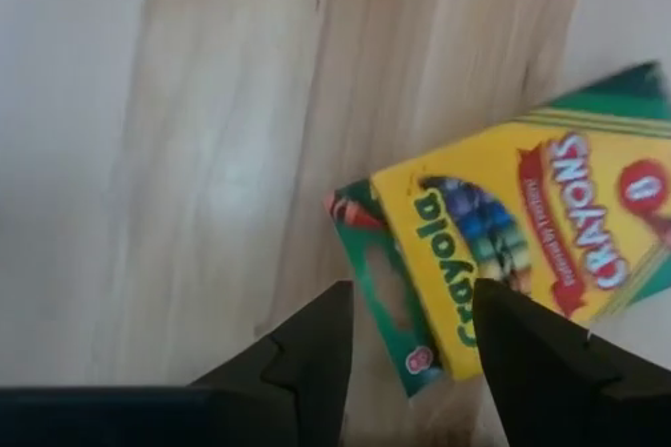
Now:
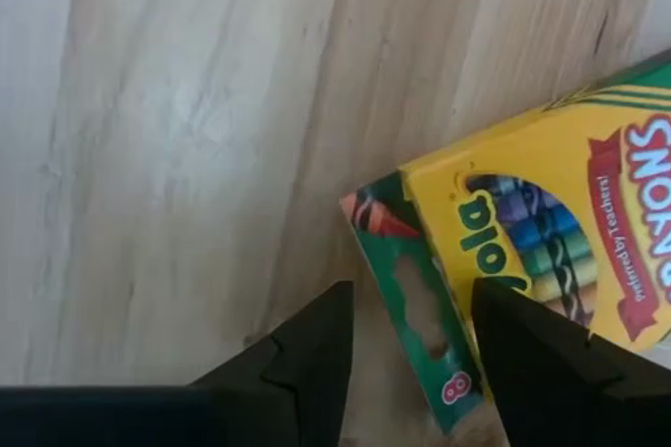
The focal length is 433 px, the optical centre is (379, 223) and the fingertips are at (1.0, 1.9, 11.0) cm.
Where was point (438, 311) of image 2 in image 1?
[402, 290]
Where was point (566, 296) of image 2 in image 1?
[506, 278]
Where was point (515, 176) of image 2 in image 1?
[459, 177]
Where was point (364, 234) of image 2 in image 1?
[341, 226]
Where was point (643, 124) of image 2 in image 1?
[561, 138]
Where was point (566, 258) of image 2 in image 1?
[504, 246]
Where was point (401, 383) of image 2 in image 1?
[376, 354]
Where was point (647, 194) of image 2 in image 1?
[569, 195]
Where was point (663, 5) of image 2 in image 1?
[575, 54]
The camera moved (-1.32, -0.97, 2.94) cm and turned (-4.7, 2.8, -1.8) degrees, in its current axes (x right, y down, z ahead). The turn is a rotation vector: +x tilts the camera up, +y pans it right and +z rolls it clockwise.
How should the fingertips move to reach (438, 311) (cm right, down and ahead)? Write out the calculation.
Same point in image 1: (402, 290)
Lens distortion: small
With the camera's turn undone = (402, 290) rotated by (4.7, -2.8, 1.8) degrees = (379, 254)
Parallax in x = 379 - 438 = -59 px
Pixels from centre = 379 - 379 = 0 px
Depth = (focal length · move right - pixels from centre · move ahead) / parallax = (433 · (-1.32) - 0 · 2.94) / (-59) = (-571.56 - 0) / (-59) = -571.56 / (-59) = 9.7 cm
Right of the camera = (x - centre x) · depth / focal length = (438 - 379) · 9.7 / 433 = 1.3 cm
Down from the camera = (y - centre y) · depth / focal length = (311 - 223) · 9.7 / 433 = 2.0 cm
From the fingertips = (right, down, depth) - fingertips = (1.3, 2.0, 9.7) - (1.0, 1.9, 11.0) = (0.3, 0.1, -1.3) cm
Between the fingers? yes
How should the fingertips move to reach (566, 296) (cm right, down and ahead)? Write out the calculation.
Same point in image 1: (506, 278)
Lens distortion: small
With the camera's turn undone = (506, 278) rotated by (4.7, -2.8, 1.8) degrees = (481, 245)
Parallax in x = 481 - 566 = -85 px
Pixels from centre = 481 - 379 = 102 px
Depth = (focal length · move right - pixels from centre · move ahead) / parallax = (433 · (-1.32) - 102 · 2.94) / (-85) = (-571.56 - 299.88) / (-85) = -871.44 / (-85) = 10.3 cm
Right of the camera = (x - centre x) · depth / focal length = (566 - 379) · 10.3 / 433 = 4.4 cm
Down from the camera = (y - centre y) · depth / focal length = (296 - 223) · 10.3 / 433 = 1.7 cm
From the fingertips = (right, down, depth) - fingertips = (4.4, 1.7, 10.3) - (1.0, 1.9, 11.0) = (3.4, -0.2, -0.7) cm
Between the fingers? maybe
